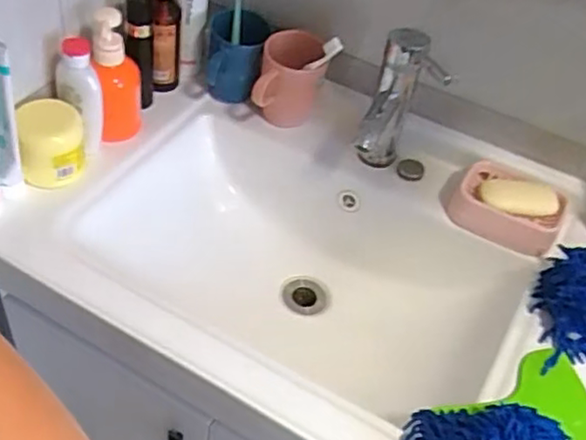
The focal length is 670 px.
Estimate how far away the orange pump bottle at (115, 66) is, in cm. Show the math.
Opposite edges: (107, 6), (126, 141)
True size ≈ 16.5 cm
Apparent size = √((126 − 107)² + (141 − 6)²) = 136 px
Depth = focal length × true size / apparent size = 670 × 16.5 / 136 = 81.3 cm
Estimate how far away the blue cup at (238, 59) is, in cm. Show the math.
Opposite edges: (247, 9), (220, 101)
True size ≈ 12.9 cm
Apparent size = √((247 − 220)² + (101 − 9)²) = 96 px
Depth = focal length × true size / apparent size = 670 × 12.9 / 96 = 90.0 cm
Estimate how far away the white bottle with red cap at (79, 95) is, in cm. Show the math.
Opposite edges: (64, 37), (94, 155)
True size ≈ 14.4 cm
Apparent size = √((94 − 64)² + (155 − 37)²) = 122 px
Depth = focal length × true size / apparent size = 670 × 14.4 / 122 = 79.1 cm
